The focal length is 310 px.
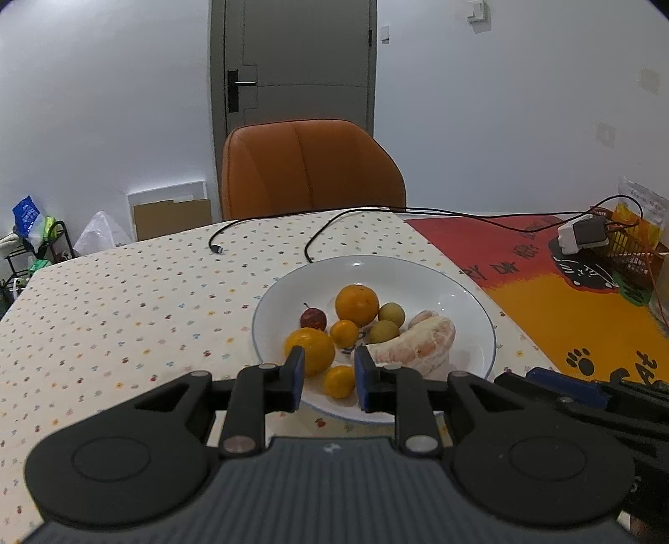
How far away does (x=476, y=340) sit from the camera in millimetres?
246

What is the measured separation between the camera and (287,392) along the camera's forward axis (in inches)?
3.83

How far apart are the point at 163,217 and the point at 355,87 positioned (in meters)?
1.266

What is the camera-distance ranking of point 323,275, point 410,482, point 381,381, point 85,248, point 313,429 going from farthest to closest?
point 85,248 > point 323,275 > point 313,429 > point 381,381 > point 410,482

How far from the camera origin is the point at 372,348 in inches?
9.70

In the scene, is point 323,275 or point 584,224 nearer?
point 323,275

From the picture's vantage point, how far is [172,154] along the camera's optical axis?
1.385m

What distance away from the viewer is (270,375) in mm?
102

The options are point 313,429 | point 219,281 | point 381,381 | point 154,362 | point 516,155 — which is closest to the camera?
point 381,381

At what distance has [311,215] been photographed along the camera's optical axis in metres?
0.542

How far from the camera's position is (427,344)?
0.752ft

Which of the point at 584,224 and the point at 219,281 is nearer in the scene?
the point at 219,281

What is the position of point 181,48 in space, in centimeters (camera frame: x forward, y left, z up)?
(110.1, 75.5, 116.2)

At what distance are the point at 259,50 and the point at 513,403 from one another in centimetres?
172.8

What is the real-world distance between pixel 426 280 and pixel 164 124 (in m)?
1.584

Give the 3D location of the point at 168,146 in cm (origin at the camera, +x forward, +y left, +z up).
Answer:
(135.7, 85.6, 69.7)

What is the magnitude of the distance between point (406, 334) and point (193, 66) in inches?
64.68

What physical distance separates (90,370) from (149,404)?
0.251m

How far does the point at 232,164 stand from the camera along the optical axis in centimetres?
54.3

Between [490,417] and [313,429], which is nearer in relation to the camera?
[490,417]

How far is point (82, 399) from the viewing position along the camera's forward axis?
202 millimetres

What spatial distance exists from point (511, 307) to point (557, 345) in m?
0.078

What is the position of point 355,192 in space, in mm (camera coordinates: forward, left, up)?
(748, -59, 217)
